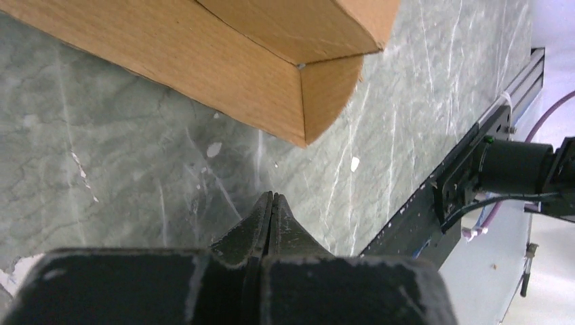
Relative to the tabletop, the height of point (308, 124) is 0.9 in.
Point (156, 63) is 0.6 in above the tabletop.
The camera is 4.9 in above the tabletop.
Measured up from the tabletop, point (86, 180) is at 0.0 in.
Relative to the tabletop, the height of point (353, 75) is 1.6 in.
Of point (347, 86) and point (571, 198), point (347, 86) is lower.
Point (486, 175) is 1.0 in above the tabletop.
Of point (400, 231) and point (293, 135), point (293, 135) is higher.
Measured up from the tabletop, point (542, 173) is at 2.8 in.
